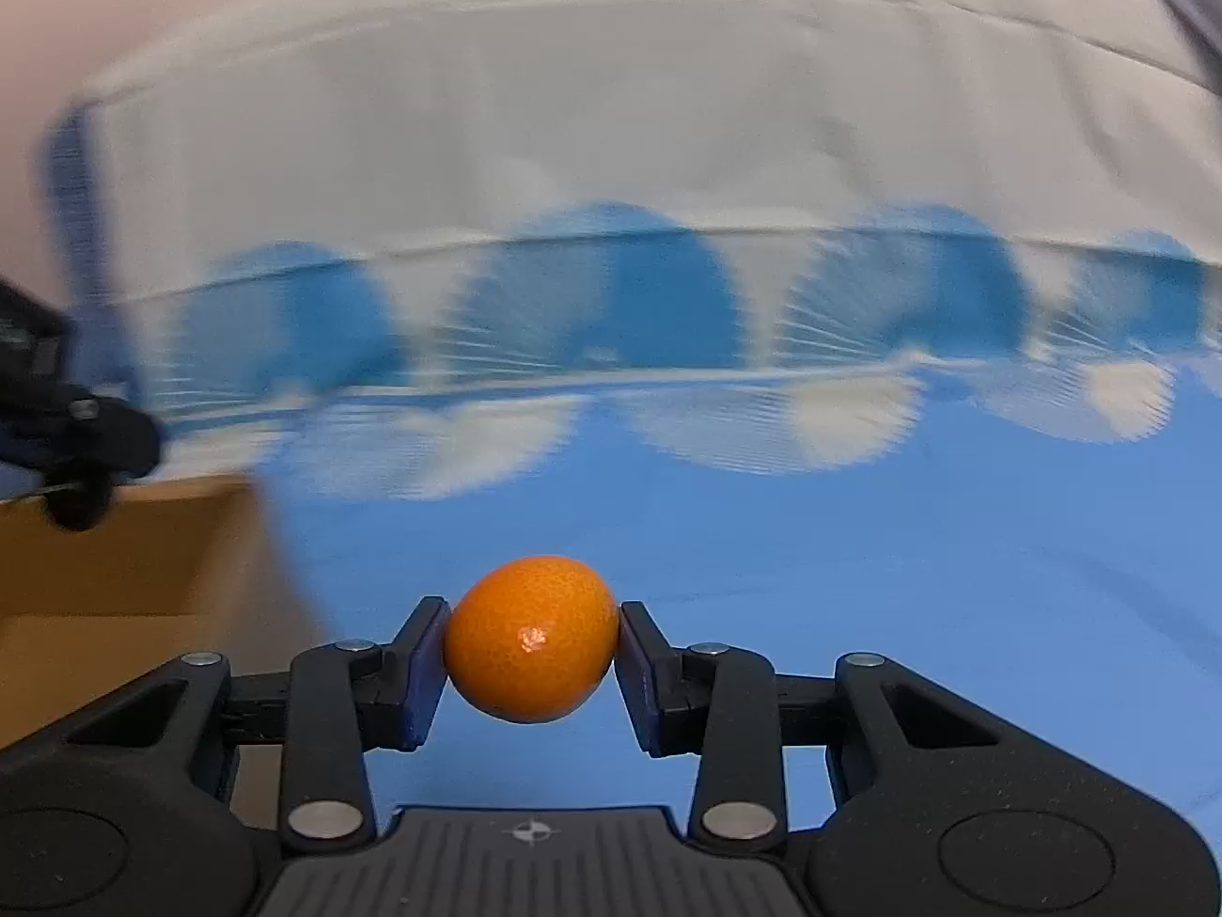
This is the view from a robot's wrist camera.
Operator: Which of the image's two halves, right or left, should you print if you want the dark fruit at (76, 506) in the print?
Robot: Left.
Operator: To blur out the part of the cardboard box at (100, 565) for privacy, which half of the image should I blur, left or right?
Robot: Left.
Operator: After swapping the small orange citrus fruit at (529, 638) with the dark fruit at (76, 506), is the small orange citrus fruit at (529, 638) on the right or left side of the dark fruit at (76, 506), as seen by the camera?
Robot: Left.
